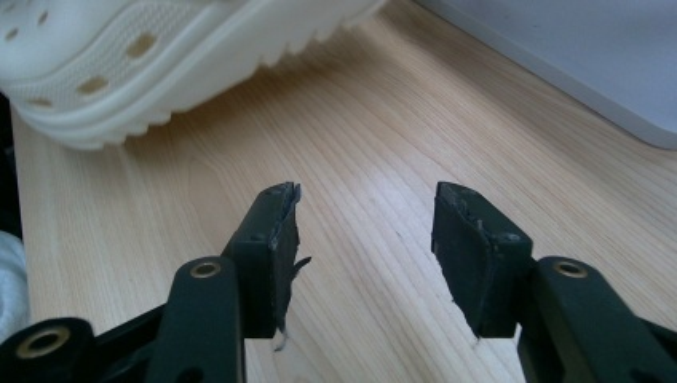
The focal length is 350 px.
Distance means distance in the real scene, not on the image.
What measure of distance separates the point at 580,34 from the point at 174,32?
235mm

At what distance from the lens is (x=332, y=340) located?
168mm

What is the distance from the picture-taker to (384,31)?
0.263m

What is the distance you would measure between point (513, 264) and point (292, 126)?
186 mm

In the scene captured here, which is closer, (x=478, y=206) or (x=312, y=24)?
(x=478, y=206)

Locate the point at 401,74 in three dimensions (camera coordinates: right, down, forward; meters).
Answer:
(0.045, -0.082, 0.239)

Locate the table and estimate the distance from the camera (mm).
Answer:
[447, 120], 214 mm

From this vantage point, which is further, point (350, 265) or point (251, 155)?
point (251, 155)

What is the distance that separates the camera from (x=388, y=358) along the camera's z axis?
0.160 metres

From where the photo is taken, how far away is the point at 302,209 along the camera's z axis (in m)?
0.205

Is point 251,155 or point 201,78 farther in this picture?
point 251,155

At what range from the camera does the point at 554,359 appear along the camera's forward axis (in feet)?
0.202

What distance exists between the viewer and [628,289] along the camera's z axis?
15.3cm

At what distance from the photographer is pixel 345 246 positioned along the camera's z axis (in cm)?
18.9

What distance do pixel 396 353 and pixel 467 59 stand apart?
7.49 inches

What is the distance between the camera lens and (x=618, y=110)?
18.5 cm

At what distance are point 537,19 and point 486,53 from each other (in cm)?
3.8

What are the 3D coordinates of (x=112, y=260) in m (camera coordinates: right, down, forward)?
(-0.140, 0.043, 0.215)
